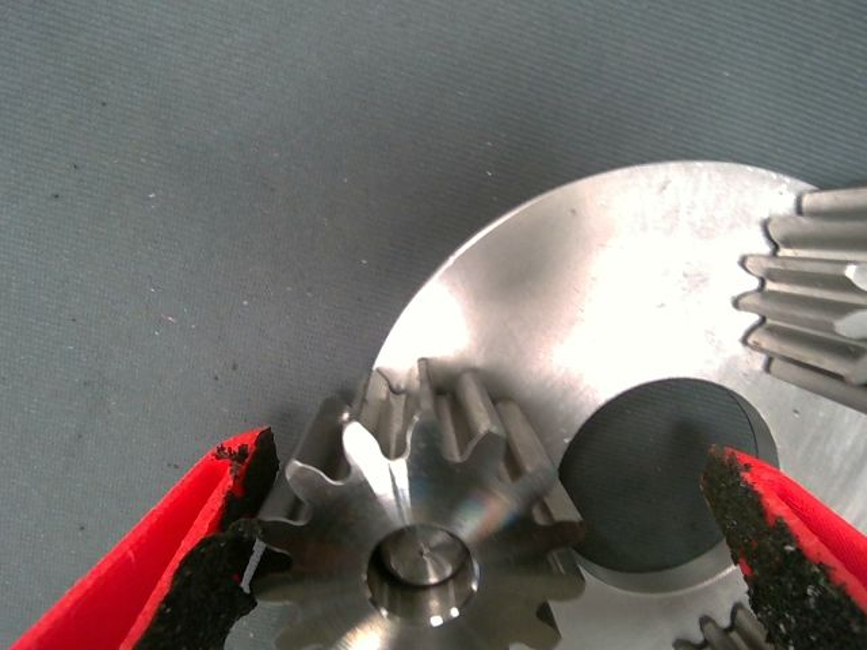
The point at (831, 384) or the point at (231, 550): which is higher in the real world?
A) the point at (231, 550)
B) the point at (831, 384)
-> A
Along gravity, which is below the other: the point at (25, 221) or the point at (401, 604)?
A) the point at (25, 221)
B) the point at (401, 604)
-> A
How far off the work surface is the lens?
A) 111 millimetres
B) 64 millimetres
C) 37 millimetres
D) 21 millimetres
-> A
